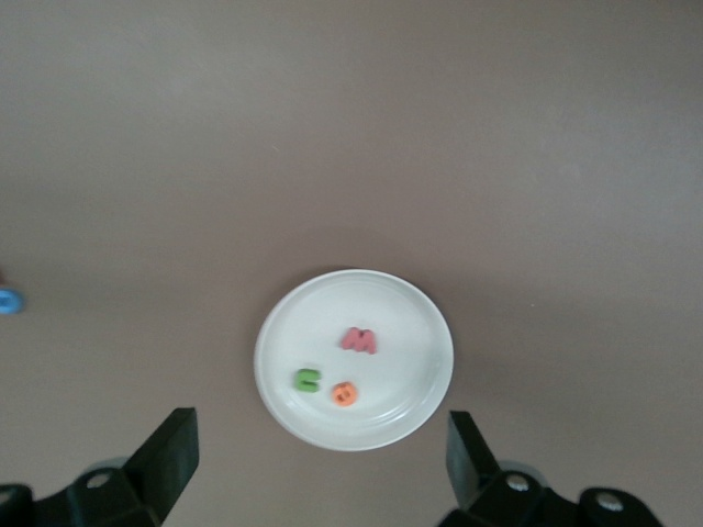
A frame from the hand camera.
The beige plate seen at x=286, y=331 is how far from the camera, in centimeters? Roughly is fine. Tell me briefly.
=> 43 centimetres from the camera.
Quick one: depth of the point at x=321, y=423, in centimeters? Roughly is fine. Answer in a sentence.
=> It's 45 centimetres away.
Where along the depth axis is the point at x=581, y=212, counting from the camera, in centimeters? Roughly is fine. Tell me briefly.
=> Close to 42 centimetres.
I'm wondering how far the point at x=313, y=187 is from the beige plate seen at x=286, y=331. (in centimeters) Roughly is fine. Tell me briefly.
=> About 15 centimetres apart.
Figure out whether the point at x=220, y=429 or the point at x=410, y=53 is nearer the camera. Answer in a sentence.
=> It looks like the point at x=410, y=53 is nearer.
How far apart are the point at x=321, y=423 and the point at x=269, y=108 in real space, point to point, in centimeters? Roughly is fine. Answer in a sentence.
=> My estimate is 32 centimetres.
